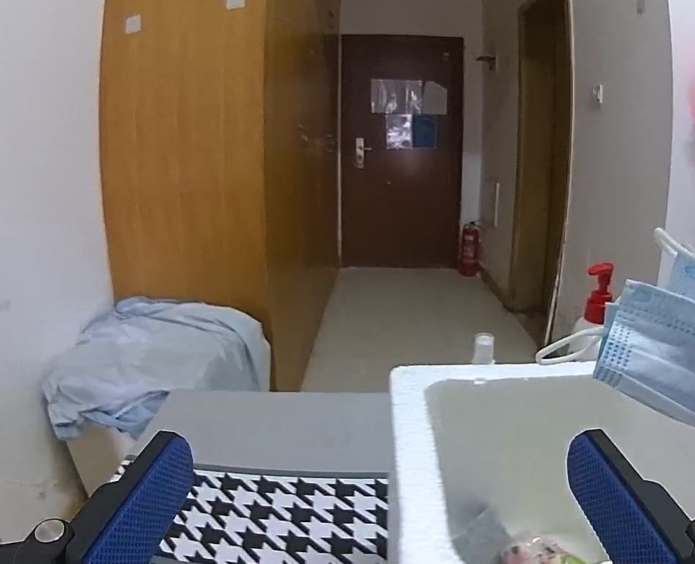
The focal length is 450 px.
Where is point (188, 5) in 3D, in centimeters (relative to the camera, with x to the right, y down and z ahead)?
(-51.8, -87.9, 118.2)

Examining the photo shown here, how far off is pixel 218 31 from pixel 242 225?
0.627 meters

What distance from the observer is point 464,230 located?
3.722 metres

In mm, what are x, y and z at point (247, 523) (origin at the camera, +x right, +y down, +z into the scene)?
(-88, 202, 337)

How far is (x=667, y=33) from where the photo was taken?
40.00 inches

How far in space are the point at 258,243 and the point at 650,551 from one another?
54.65 inches

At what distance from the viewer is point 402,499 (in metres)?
0.157

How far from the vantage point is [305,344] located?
2.171 metres

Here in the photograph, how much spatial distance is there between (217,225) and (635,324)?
135.6 centimetres

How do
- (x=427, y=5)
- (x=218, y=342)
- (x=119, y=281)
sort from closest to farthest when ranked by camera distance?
(x=218, y=342), (x=119, y=281), (x=427, y=5)

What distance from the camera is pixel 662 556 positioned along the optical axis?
0.056 meters

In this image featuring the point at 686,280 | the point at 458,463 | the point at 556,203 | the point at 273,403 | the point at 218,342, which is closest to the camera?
the point at 686,280

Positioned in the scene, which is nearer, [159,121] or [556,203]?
[159,121]

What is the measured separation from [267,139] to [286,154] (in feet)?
1.063

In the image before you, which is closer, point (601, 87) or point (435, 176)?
point (601, 87)

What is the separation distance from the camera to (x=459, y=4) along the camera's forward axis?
3317mm

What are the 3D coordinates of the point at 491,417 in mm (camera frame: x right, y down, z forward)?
(86, 82, 254)

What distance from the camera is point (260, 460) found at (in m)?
0.422

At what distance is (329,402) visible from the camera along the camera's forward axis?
52.9 centimetres

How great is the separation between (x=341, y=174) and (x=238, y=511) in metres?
3.632

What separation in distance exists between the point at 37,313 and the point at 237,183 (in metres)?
0.717

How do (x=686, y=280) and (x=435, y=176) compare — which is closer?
(x=686, y=280)

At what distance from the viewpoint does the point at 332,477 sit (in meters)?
0.397
